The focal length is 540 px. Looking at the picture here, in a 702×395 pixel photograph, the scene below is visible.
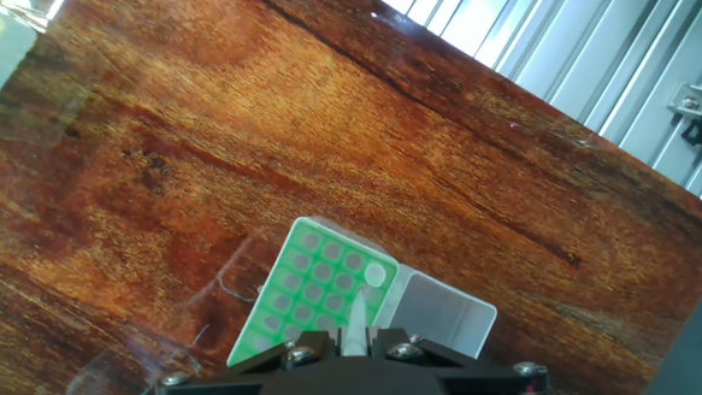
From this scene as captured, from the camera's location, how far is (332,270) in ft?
1.327

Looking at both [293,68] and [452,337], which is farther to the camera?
[293,68]

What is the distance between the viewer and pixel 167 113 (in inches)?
21.20

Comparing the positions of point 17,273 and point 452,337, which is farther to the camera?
point 17,273

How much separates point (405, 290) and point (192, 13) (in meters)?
0.340

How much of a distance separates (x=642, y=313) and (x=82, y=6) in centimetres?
62.9

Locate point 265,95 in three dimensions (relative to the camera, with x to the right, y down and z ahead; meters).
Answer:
(-0.084, -0.101, 0.538)

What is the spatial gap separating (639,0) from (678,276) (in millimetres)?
277

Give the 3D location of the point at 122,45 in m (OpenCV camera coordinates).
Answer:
(-0.224, -0.149, 0.538)

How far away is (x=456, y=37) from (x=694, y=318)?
1.212 feet

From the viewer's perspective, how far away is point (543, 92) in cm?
53.8

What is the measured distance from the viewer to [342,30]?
1.760ft

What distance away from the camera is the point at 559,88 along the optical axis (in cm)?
53.8

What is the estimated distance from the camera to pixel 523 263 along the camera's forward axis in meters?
0.538

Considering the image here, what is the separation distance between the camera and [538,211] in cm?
53.8

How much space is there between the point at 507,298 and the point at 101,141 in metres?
0.428

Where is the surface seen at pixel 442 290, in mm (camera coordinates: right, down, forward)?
(73, 75, 436)

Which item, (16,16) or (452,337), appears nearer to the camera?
(452,337)

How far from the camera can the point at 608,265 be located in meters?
0.538

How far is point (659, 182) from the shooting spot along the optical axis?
1.762 ft

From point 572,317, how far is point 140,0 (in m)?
0.528
